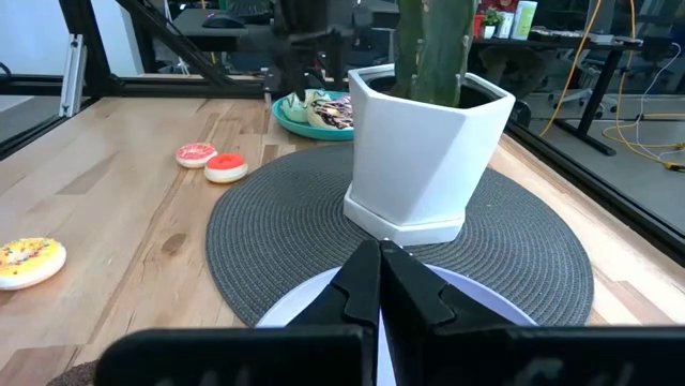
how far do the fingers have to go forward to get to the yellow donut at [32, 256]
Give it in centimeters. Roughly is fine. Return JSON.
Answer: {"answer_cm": 14}
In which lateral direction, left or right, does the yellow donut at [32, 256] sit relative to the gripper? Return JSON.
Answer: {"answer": "left"}
